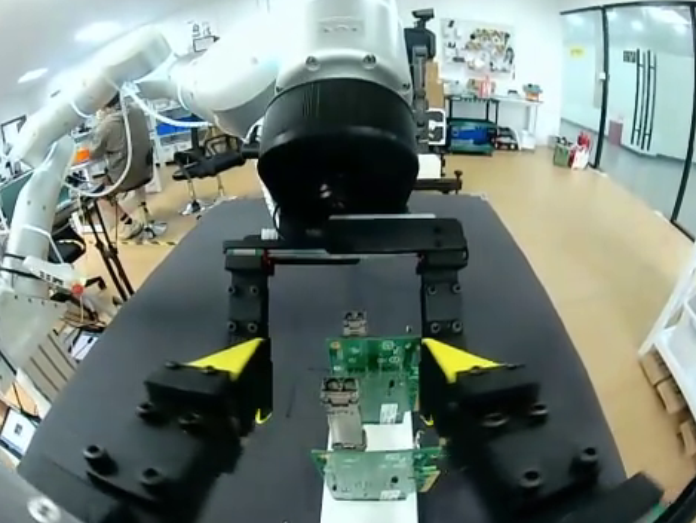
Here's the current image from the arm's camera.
In the depth comparison of the spot at (190,268) and the cards near (374,379), the closer one is the cards near (374,379).
Along the camera's viewing axis, the spot at (493,281) is 44.8 cm out.
Measured in 3D, the distance from the spot at (189,26) to the cards near (374,379) is 529.7 cm.
Between the spot at (569,116) and the spot at (195,287), the nearer to the camera turns out to be the spot at (195,287).
distance from the spot at (214,259) to the spot at (500,192) is roughly 263.4 cm
Looking at the spot at (189,26) and the spot at (500,192), what sits nearer the lens is the spot at (500,192).
